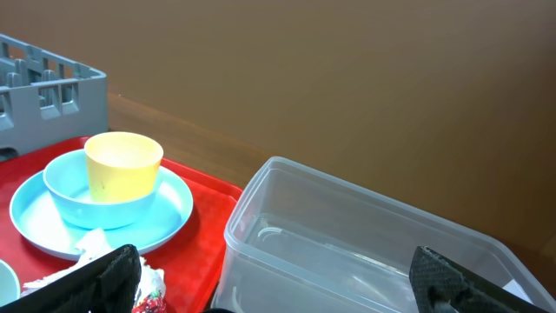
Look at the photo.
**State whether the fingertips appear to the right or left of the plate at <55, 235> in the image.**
Right.

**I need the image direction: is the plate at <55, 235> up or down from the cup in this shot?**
Down.

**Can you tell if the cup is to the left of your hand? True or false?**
True.

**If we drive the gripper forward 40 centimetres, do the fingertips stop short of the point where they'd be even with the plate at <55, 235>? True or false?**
False.

